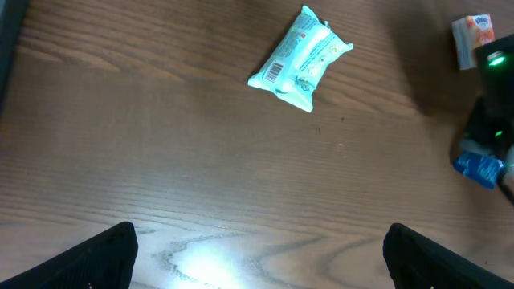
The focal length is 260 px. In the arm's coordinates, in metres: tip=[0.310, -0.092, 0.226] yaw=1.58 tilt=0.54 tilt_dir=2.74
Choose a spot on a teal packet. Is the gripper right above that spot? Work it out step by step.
Teal packet: at (311, 47)
Where the gripper would land: (214, 177)
Gap right in the picture ≈ 0.111 m
Gap up in the picture ≈ 0.159 m
Picture right, in the arm's axes = (cos(yaw), sin(yaw)) = (cos(1.58), sin(1.58)) = (-0.009, 1.000)
Picture up, in the arm's axes = (-sin(yaw), cos(yaw)) = (-1.000, -0.009)
Move = gap right × picture right + gap up × picture up = 0.111 × (-0.009, 1.000) + 0.159 × (-1.000, -0.009) = (-0.160, 0.110) m
Goal = tip + move = (0.310, -0.092) + (-0.160, 0.110) = (0.150, 0.018) m
Distance to move = √((-0.160)² + 0.110²) = 0.194 m
Lined up (within 0.02 m)? 0.194 ≥ 0.02, so no
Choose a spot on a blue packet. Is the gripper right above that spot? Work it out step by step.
Blue packet: at (480, 167)
Where the gripper would land: (214, 177)
Gap right in the picture ≈ 0.366 m
Gap up in the picture ≈ 0.014 m
Picture right, in the arm's axes = (cos(yaw), sin(yaw)) = (cos(1.58), sin(1.58)) = (-0.009, 1.000)
Picture up, in the arm's axes = (-sin(yaw), cos(yaw)) = (-1.000, -0.009)
Move = gap right × picture right + gap up × picture up = 0.366 × (-0.009, 1.000) + 0.014 × (-1.000, -0.009) = (-0.017, 0.366) m
Goal = tip + move = (0.310, -0.092) + (-0.017, 0.366) = (0.293, 0.274) m
Distance to move = √((-0.017)² + 0.366²) = 0.366 m
Lined up (within 0.02 m)? 0.366 ≥ 0.02, so no
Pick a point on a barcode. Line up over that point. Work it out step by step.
Barcode: at (274, 71)
Where the gripper would land: (214, 177)
Gap right in the picture ≈ 0.066 m
Gap up in the picture ≈ 0.127 m
Picture right, in the arm's axes = (cos(yaw), sin(yaw)) = (cos(1.58), sin(1.58)) = (-0.009, 1.000)
Picture up, in the arm's axes = (-sin(yaw), cos(yaw)) = (-1.000, -0.009)
Move = gap right × picture right + gap up × picture up = 0.066 × (-0.009, 1.000) + 0.127 × (-1.000, -0.009) = (-0.128, 0.065) m
Goal = tip + move = (0.310, -0.092) + (-0.128, 0.065) = (0.182, -0.027) m
Distance to move = √((-0.128)² + 0.065²) = 0.144 m
Lined up to begin with (within 0.02 m)? 0.144 ≥ 0.02, so no
